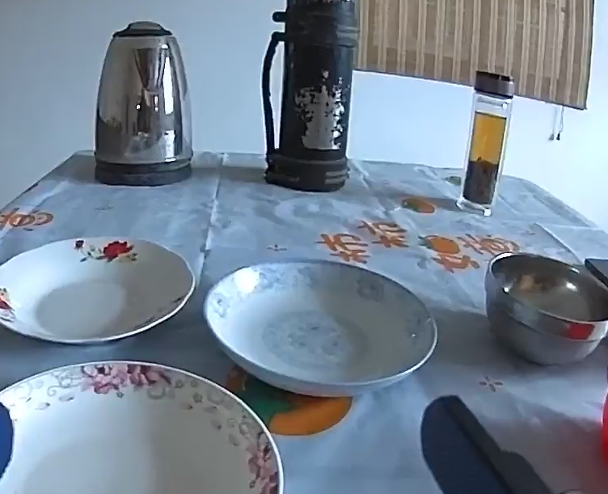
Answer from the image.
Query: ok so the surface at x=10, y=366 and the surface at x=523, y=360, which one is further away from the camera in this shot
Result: the surface at x=523, y=360
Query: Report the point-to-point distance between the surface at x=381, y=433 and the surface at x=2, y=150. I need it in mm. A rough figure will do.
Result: 2215mm
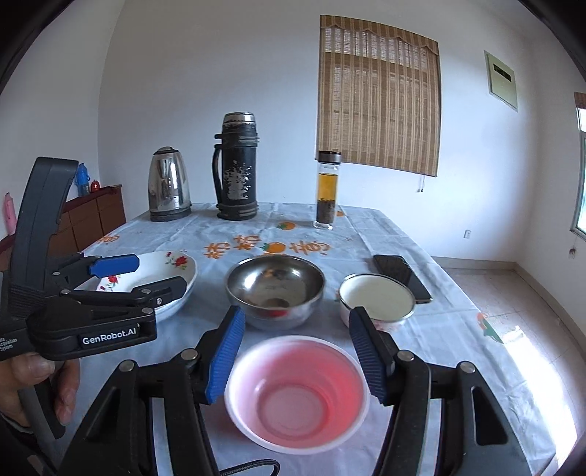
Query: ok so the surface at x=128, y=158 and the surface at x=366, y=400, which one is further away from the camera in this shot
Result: the surface at x=128, y=158
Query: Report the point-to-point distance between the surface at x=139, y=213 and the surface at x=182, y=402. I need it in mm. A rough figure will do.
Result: 2651mm
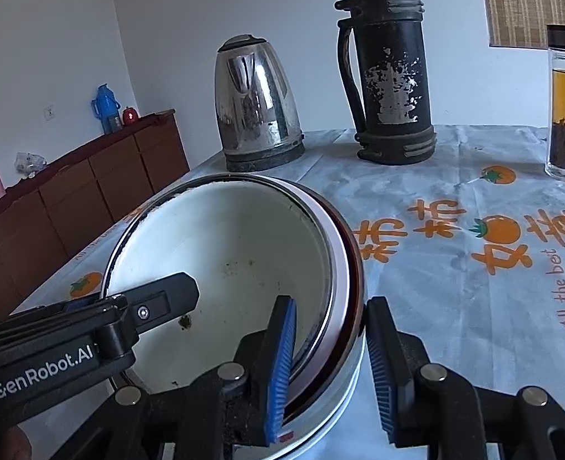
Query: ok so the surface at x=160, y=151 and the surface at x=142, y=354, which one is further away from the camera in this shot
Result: the surface at x=160, y=151
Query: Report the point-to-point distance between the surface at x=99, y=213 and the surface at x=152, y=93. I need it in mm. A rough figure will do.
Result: 1059mm
